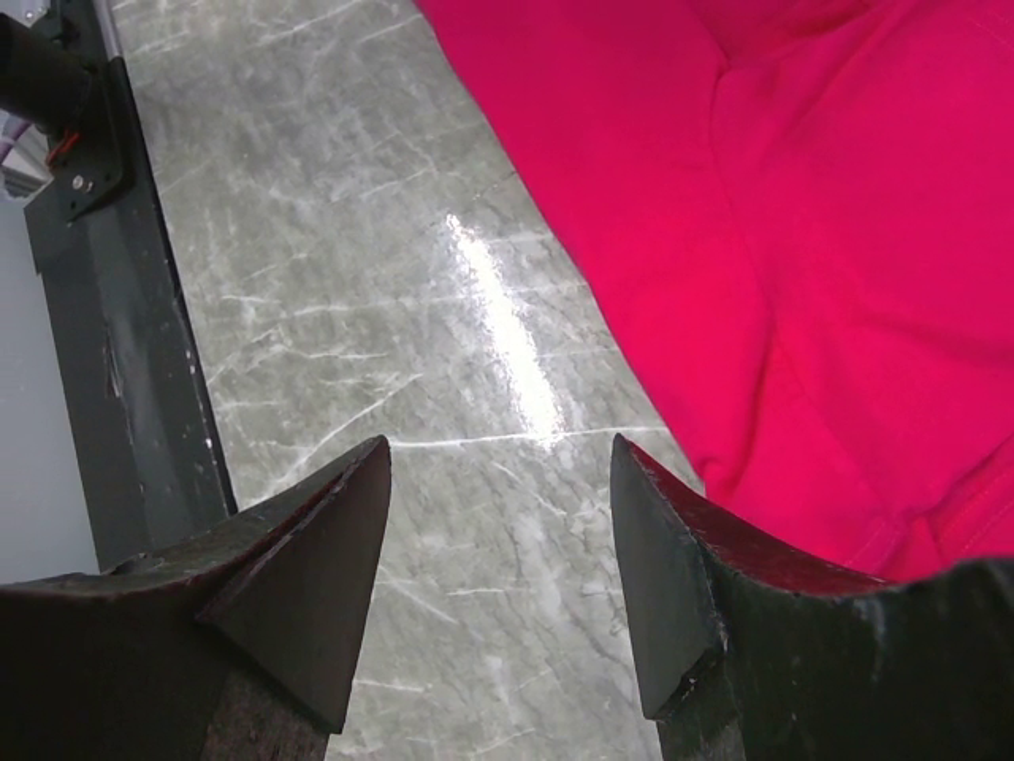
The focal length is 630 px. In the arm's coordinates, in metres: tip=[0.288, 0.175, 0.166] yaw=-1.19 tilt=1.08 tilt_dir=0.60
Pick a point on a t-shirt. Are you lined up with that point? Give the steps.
T-shirt: at (761, 208)
Going straight down, the gripper lands at: (632, 466)
Error right in the picture ≈ 0.062 m
Error up in the picture ≈ 0.113 m
Picture right, in the arm's axes = (cos(yaw), sin(yaw)) = (cos(-1.19), sin(-1.19)) = (0.372, -0.928)
Picture up, in the arm's axes = (-sin(yaw), cos(yaw)) = (0.928, 0.372)
Move = error right × picture right + error up × picture up = 0.062 × (0.372, -0.928) + 0.113 × (0.928, 0.372) = (0.128, -0.015) m
New position = tip + move = (0.288, 0.175) + (0.128, -0.015) = (0.416, 0.160) m
Length of the move = √(0.128² + (-0.015)²) = 0.129 m
Lined up (within 0.02 m)? 0.129 ≥ 0.02, so no
